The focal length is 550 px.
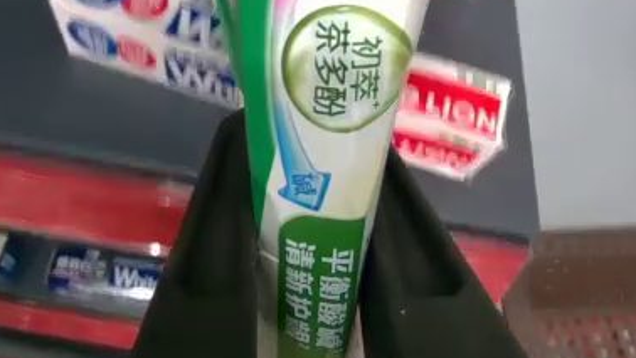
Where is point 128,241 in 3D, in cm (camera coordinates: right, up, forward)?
(-10.5, -3.5, 29.8)

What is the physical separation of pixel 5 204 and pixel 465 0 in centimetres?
31.2

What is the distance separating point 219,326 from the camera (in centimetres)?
7.7

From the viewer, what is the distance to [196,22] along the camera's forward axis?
0.872 ft

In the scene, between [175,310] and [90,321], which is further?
[90,321]

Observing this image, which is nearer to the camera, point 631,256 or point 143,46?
point 143,46

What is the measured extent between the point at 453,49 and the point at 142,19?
19.6cm

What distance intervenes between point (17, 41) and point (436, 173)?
246 millimetres

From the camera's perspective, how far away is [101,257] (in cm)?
67.7

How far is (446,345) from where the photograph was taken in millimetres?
77

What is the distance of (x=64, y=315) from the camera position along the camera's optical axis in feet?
2.290

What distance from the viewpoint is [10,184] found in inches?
10.79

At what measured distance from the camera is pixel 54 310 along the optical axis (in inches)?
27.27

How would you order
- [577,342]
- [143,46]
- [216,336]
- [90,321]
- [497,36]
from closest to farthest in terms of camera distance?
[216,336], [143,46], [497,36], [577,342], [90,321]

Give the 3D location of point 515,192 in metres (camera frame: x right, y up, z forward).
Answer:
(0.106, -0.007, 0.312)

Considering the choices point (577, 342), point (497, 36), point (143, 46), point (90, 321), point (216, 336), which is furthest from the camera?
point (90, 321)

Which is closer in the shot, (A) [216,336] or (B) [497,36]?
(A) [216,336]

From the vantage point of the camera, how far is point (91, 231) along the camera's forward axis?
0.959ft

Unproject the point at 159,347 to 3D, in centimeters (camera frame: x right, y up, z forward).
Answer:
(-2.1, -2.3, 7.3)

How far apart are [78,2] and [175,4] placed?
48mm

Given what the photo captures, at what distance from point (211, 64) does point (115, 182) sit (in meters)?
0.079

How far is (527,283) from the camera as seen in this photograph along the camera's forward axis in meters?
0.374

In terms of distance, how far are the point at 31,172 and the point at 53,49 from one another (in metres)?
0.074
